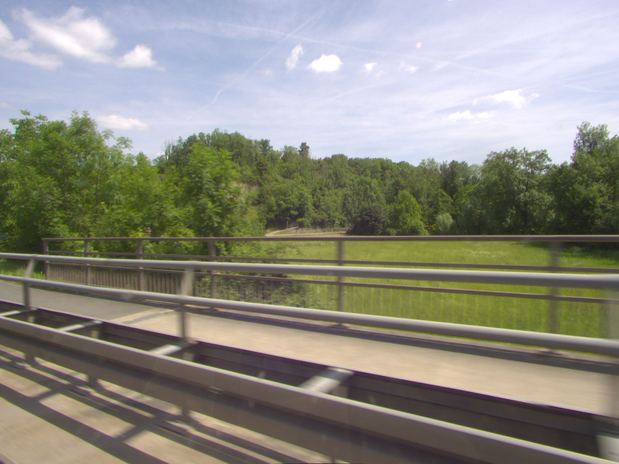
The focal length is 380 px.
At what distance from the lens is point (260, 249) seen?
10849 millimetres

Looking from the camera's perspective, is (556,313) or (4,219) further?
(556,313)

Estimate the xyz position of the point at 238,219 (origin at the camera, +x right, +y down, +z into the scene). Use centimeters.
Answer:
(-233, -41, 1268)

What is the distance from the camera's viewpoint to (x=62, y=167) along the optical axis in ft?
46.7

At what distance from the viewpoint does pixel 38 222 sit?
1730cm

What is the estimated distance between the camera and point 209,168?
1159 centimetres

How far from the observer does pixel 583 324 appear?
19.2 meters

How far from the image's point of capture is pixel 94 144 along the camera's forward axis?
46.2ft

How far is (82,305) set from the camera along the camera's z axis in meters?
7.24

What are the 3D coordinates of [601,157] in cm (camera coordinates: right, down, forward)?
(5113, -1244, 6573)

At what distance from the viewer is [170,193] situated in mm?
13723

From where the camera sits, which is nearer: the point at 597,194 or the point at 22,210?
the point at 22,210

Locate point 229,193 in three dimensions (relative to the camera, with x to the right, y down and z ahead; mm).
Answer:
(-2465, -1144, 11748)

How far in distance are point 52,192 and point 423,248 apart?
55716mm

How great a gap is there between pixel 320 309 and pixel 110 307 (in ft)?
17.1

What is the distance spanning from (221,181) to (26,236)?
11.0m

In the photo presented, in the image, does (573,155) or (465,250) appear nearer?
(465,250)

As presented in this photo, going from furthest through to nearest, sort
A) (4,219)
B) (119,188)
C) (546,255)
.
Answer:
(546,255) > (4,219) > (119,188)

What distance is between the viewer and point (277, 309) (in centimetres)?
981

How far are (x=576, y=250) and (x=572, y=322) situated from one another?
52.3 m

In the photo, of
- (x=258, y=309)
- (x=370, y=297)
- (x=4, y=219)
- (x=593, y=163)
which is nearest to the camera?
(x=258, y=309)

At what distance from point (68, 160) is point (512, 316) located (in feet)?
72.4

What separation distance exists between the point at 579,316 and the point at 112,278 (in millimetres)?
22896
